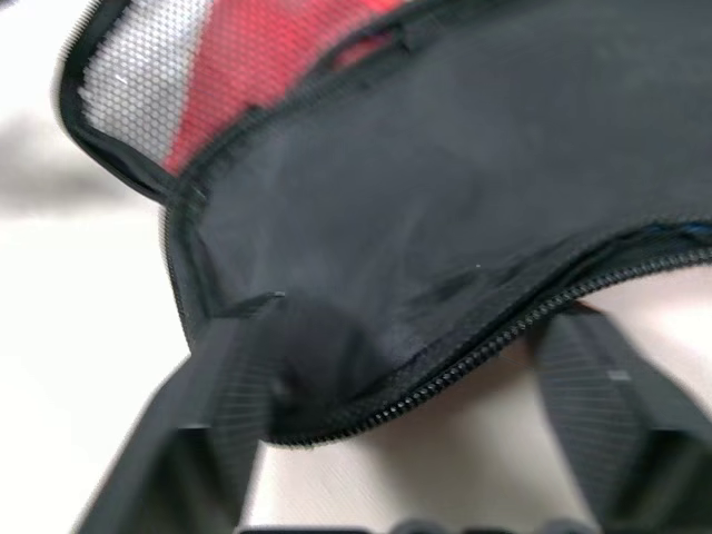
With point (495, 343) as zero, what's the depth of point (215, 82)?
A: 0.10m
B: 0.22m
C: 0.15m
D: 0.33m
A: 0.10m
